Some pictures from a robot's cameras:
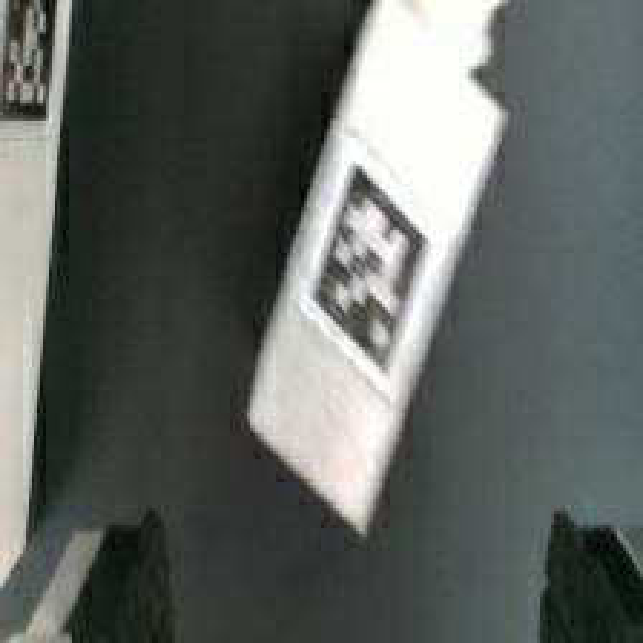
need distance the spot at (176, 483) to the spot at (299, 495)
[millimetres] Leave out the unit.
42

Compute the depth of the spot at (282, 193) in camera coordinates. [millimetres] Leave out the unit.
145

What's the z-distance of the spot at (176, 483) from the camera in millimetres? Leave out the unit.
153

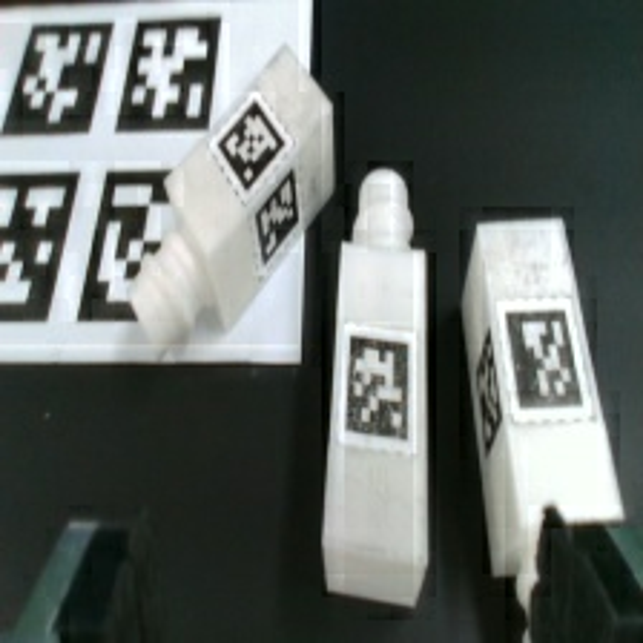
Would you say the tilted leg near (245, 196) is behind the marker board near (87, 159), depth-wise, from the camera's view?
No.

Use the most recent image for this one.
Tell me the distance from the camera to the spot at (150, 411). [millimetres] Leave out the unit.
183

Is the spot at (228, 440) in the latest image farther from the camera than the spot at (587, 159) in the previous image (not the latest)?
Yes.

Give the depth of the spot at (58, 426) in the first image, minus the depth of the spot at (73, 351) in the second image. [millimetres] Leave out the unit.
-44

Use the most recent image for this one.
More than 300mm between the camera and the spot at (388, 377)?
No.

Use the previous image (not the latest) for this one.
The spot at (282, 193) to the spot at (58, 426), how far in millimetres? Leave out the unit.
85

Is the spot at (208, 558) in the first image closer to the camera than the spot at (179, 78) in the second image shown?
Yes.

